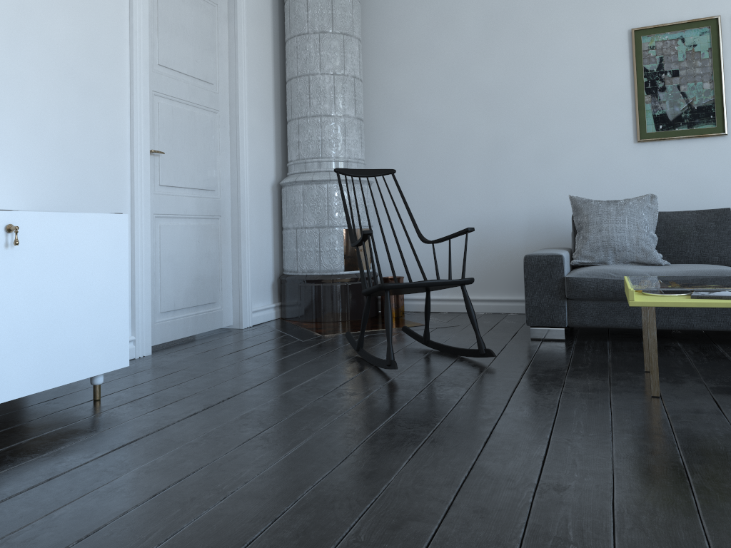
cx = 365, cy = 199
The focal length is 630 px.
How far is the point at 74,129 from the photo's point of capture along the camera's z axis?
3.03 metres

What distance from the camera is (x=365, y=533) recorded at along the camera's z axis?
1.31 metres

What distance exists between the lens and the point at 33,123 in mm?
2817

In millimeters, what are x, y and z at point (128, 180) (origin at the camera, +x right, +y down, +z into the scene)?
(-1268, -101, 3359)

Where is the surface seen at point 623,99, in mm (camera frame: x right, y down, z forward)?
(1842, -711, 4487)

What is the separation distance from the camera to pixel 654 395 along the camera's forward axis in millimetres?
2286

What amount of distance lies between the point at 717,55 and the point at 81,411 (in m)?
4.33

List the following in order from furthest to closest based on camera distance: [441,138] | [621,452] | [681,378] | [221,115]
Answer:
[441,138]
[221,115]
[681,378]
[621,452]

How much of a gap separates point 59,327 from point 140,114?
1530mm

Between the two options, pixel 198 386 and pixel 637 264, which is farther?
pixel 637 264

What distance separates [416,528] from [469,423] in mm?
745

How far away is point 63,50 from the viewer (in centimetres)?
299

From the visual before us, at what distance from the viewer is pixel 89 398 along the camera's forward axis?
2497 millimetres

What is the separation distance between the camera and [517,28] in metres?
4.77

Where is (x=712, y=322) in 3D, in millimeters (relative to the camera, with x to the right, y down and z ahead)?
(1771, 633, 3213)

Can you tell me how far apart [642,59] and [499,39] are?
1.03 m

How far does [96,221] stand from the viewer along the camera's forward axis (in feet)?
7.85

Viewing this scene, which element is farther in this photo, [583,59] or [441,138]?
[441,138]

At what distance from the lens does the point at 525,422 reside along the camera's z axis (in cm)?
203

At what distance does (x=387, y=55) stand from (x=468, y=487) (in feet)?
13.4

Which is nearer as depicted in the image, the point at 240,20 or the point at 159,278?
the point at 159,278

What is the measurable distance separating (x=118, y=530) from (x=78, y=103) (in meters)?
2.25

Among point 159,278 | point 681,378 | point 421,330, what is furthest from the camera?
point 421,330
